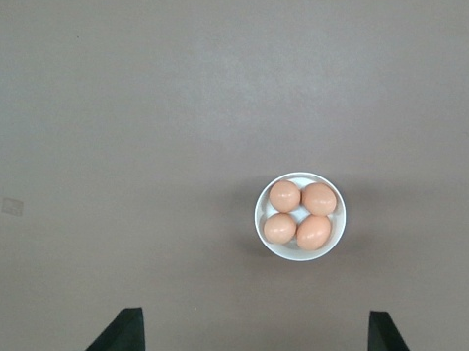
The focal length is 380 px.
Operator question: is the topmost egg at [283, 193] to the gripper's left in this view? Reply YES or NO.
NO.
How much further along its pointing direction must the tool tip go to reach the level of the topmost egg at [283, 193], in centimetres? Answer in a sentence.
The approach depth from the fingertips to the topmost egg at [283, 193] is about 33.2 centimetres.
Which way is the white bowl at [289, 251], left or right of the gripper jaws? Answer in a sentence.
From the hand's current position, the white bowl at [289, 251] is to the right.
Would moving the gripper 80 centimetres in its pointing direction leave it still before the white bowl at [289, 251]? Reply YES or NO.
NO.
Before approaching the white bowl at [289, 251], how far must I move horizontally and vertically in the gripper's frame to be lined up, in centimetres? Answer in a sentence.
The alignment correction needed for the white bowl at [289, 251] in the gripper frame is 2.1 centimetres right and 7.9 centimetres down.
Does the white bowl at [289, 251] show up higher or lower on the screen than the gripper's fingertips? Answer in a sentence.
In the image, the white bowl at [289, 251] appears higher than the gripper's fingertips.
